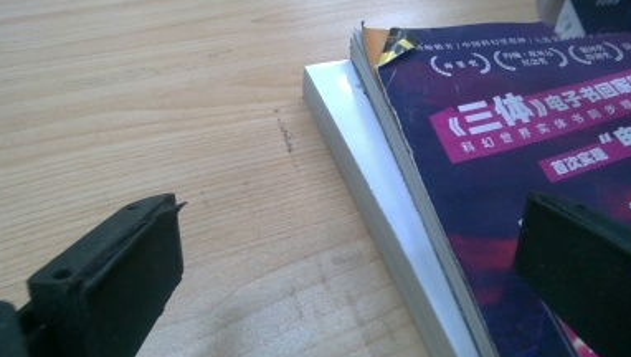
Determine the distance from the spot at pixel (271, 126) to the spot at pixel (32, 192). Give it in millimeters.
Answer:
108 mm
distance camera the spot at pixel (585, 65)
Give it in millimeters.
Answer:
177 mm
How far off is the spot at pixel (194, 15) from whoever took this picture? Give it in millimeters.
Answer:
228 mm
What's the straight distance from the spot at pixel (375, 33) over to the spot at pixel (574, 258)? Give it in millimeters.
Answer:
131 mm
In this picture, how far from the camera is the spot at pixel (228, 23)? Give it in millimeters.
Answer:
225 mm
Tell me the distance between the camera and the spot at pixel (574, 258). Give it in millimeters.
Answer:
75 mm
